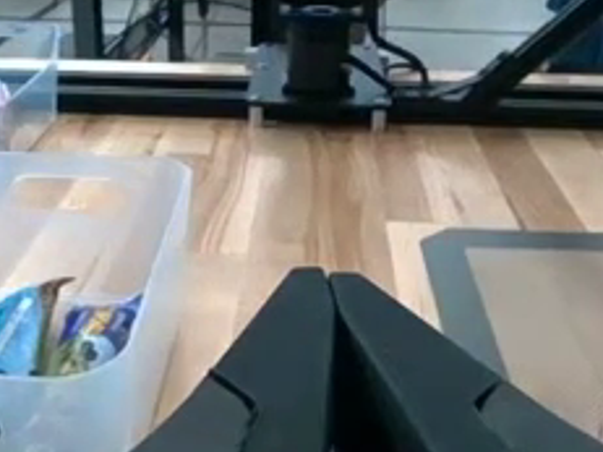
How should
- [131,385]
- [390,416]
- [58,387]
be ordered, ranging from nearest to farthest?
[390,416] → [58,387] → [131,385]

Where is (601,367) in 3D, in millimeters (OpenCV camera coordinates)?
(146, 68, 424)

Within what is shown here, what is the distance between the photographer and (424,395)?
0.238ft

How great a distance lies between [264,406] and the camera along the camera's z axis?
0.228 feet

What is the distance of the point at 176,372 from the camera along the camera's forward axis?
1.349 feet

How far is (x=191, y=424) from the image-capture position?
0.066 m

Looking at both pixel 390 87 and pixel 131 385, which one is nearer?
pixel 131 385

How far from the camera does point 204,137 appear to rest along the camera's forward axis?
2.317 ft

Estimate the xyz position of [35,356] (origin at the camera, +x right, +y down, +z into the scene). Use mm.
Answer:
(-119, 58, 377)

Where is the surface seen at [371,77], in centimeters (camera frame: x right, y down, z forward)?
(6.3, -13.4, 75.8)

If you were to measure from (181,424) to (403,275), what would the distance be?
44.3 centimetres

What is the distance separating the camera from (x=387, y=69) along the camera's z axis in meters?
0.800

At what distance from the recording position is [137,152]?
67.1 cm

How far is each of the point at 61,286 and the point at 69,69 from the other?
437 mm

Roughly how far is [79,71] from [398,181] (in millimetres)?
360

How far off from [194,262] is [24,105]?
0.822 ft

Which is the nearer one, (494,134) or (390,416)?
(390,416)

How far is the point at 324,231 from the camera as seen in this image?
21.72 inches

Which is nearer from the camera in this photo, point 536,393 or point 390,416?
point 390,416

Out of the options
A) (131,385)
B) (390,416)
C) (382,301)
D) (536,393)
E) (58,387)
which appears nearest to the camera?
(390,416)

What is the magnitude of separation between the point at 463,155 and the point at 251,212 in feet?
0.664

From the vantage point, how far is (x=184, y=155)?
26.27 inches

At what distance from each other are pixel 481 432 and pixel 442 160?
0.615m
